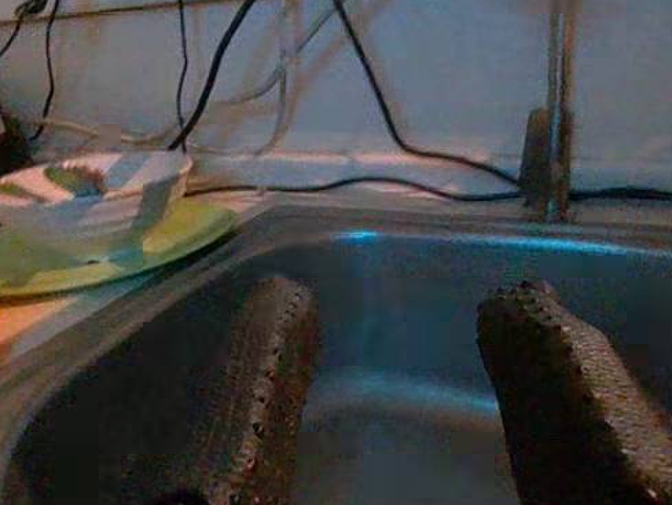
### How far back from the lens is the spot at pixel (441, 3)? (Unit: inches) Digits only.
18.3

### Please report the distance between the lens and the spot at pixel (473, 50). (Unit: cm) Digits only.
47.1

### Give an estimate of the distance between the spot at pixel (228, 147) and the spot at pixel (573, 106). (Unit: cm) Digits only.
36.4

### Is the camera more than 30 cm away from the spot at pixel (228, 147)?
yes

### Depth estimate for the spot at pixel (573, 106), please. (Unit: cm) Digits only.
46.4

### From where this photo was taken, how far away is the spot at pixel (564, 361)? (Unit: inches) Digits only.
2.9

